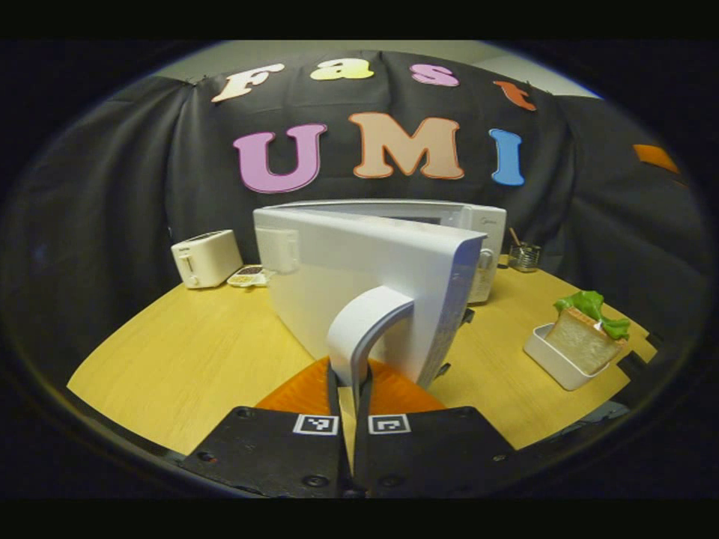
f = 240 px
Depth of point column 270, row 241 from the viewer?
About 277 millimeters
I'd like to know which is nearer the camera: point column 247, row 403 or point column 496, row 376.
Point column 247, row 403
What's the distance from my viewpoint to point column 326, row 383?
About 105 millimeters
